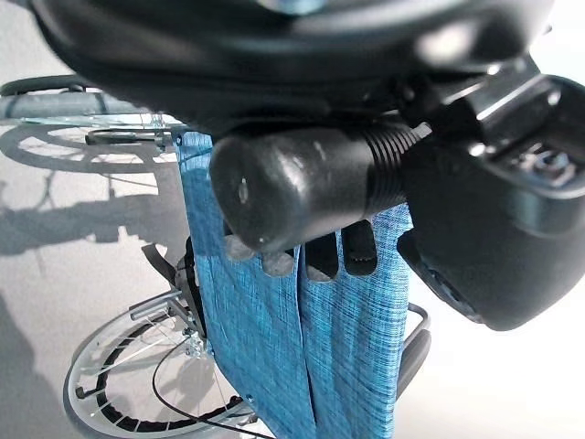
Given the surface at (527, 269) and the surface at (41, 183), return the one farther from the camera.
surface at (41, 183)
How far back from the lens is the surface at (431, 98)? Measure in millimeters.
60
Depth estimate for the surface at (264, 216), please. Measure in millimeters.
69
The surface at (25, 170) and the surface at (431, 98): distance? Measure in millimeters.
841
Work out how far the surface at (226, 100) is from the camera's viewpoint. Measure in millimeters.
61
